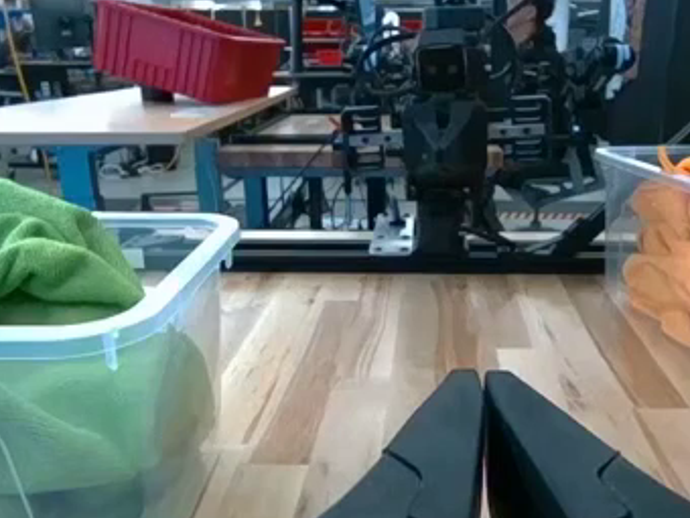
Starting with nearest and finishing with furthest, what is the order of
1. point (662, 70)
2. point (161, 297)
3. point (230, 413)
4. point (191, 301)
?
point (161, 297) → point (191, 301) → point (230, 413) → point (662, 70)

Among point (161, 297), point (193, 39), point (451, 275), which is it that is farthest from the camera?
point (193, 39)

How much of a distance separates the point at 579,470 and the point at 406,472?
1.8 cm

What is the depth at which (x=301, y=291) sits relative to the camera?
718mm

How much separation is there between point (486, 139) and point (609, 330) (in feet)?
0.689

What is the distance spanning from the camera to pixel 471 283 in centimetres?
72.4

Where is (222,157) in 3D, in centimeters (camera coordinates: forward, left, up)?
(186.1, 32.5, 27.4)

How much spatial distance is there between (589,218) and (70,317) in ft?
1.862

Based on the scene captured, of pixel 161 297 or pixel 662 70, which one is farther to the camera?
pixel 662 70

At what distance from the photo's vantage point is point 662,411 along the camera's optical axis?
1.454 ft

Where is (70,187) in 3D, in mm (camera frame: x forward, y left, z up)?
(1753, 681, 176)

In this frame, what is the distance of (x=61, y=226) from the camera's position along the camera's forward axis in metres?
0.378

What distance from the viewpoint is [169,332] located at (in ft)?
1.029

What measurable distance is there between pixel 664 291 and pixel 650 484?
0.564m

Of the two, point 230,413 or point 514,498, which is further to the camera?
point 230,413

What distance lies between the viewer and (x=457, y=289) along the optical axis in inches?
27.74

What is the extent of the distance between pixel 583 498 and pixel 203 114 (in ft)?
6.273

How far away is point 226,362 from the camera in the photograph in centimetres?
56.1

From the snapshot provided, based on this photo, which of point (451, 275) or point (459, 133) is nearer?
point (459, 133)

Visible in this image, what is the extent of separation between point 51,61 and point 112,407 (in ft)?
16.077

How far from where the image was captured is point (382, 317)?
2.095 ft

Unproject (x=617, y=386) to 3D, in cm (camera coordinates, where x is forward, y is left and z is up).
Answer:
(48.3, -21.2, -9.9)

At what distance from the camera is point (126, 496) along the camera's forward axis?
321 mm
